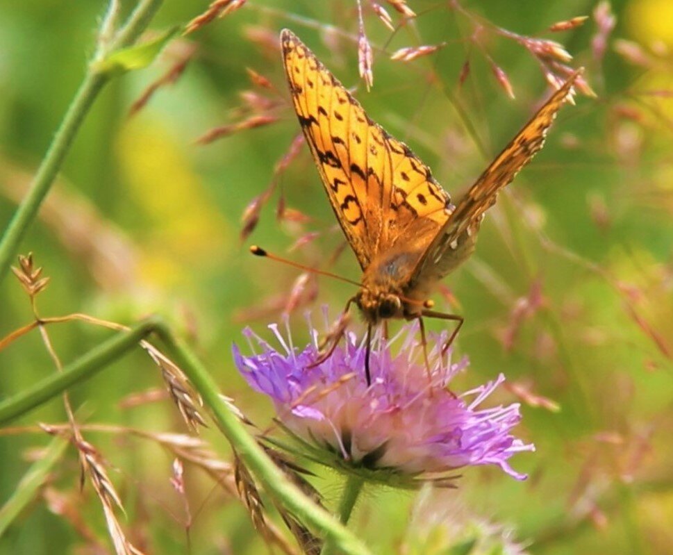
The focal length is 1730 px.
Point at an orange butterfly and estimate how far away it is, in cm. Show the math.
Pixel: (394, 190)
Opposite edges: (280, 35), (461, 324)
Size in the image = sqrt((461 - 280)^2 + (324 - 35)^2) = 341 px
Physical size ≈ 3.9 cm
Distance from the camera = focal length * physical size / size in the image = 1730 * 3.9 / 341 = 19.8 cm
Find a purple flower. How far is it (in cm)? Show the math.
Pixel: (383, 406)
Opposite edges: (237, 367), (533, 448)
Size in the image = sqrt((533 - 237)^2 + (448 - 367)^2) = 307 px
Physical size ≈ 3.1 cm
Distance from the camera = focal length * physical size / size in the image = 1730 * 3.1 / 307 = 17.5 cm
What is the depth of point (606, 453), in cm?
21.9
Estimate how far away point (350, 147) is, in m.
0.198
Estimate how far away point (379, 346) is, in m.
0.185
